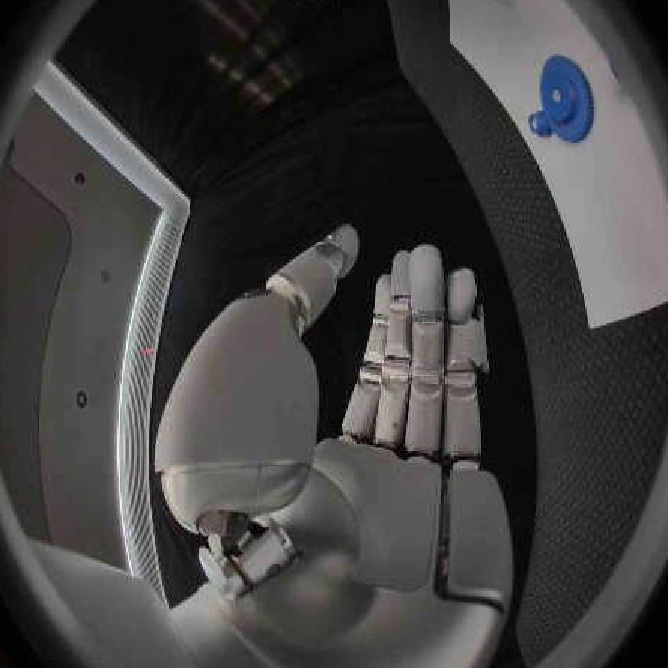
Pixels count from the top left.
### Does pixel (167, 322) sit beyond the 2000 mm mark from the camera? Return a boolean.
false

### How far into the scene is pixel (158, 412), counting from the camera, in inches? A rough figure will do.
Pixel (158, 412) appears at a camera distance of 40 in.

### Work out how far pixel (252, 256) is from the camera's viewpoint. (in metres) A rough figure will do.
The range from the camera to pixel (252, 256) is 0.94 m.

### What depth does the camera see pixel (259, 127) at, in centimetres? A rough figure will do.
Pixel (259, 127) lies at roughly 101 cm from the camera.

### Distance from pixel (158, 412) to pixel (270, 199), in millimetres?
The 3D distance between pixel (270, 199) and pixel (158, 412) comes to 1271 mm.

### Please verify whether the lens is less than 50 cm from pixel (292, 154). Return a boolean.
false

